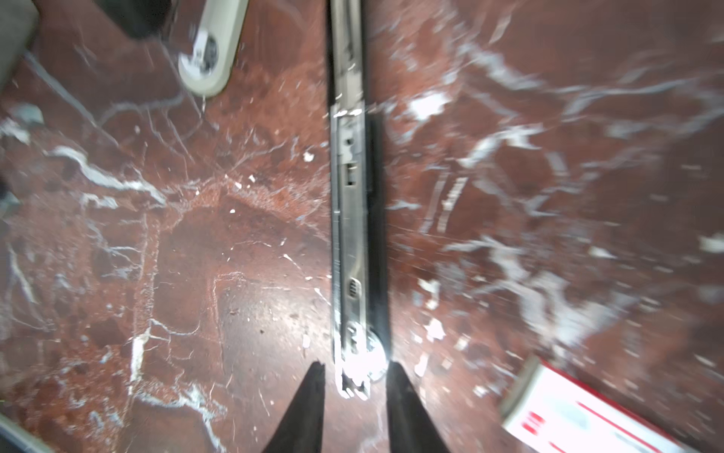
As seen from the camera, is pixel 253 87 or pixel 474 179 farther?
pixel 253 87

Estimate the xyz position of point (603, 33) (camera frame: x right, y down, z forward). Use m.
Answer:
(0.130, -0.094, 0.132)

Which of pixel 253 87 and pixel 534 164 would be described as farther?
pixel 253 87

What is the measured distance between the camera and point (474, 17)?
0.143 meters

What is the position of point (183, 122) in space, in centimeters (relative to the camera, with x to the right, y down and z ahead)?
(-12.1, -7.1, 18.4)

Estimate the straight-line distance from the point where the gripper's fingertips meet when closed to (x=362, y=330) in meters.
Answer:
0.036

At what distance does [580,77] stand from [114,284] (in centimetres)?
33.5

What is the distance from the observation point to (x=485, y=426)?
0.149 metres

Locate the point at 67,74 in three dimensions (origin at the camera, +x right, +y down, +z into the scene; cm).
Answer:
(-22.8, -11.5, 20.3)

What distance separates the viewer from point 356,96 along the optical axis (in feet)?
0.436

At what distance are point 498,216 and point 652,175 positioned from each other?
0.242 ft

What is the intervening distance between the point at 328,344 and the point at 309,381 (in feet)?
0.291

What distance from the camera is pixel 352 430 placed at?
0.543ft

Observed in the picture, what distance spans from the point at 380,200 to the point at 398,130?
0.041 m

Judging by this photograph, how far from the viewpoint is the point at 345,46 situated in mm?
137

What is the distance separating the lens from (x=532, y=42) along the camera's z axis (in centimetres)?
13.8

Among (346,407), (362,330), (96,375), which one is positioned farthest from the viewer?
(96,375)

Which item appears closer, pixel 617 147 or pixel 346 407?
pixel 617 147

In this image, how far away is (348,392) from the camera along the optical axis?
5.10 inches

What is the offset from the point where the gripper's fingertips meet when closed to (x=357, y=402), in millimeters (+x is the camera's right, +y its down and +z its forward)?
(4, 54, 70)

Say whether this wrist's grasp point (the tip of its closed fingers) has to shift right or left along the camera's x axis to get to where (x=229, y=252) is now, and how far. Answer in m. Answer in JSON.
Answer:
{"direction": "left", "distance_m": 0.086}

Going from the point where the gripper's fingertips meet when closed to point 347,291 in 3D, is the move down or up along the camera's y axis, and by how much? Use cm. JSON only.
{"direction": "up", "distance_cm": 2.0}

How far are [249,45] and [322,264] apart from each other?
0.479 ft

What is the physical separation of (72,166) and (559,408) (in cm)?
36.6

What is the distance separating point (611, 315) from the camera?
0.135 meters

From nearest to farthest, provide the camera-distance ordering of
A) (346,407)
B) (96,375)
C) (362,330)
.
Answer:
1. (362,330)
2. (346,407)
3. (96,375)

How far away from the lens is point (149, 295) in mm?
195
